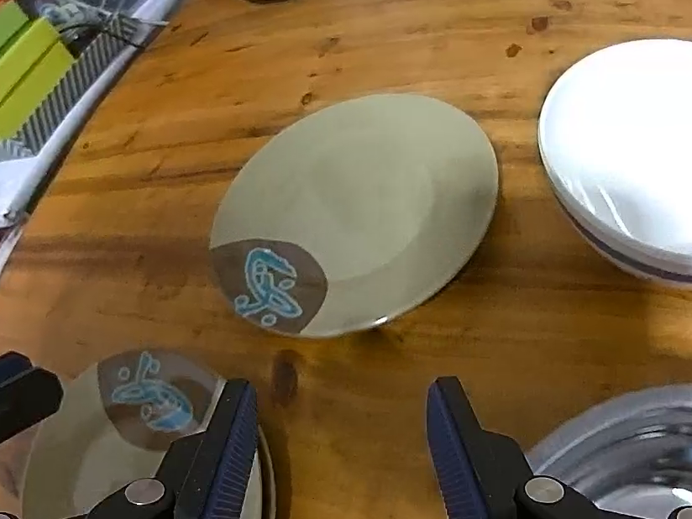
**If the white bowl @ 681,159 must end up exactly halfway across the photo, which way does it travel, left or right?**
left

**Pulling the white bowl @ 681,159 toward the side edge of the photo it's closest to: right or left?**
right

